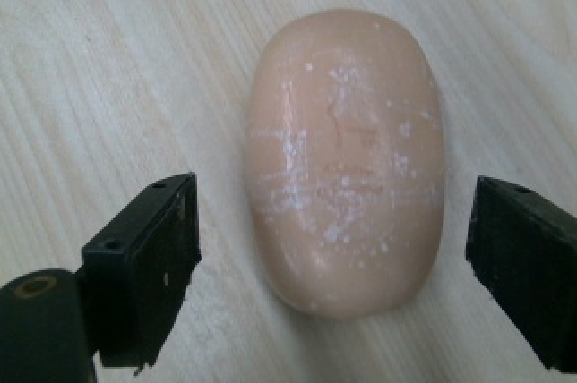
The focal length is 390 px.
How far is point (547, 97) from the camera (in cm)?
13.0
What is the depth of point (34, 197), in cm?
13.6
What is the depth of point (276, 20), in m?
0.136
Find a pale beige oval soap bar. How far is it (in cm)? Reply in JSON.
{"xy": [344, 158], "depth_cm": 10.6}
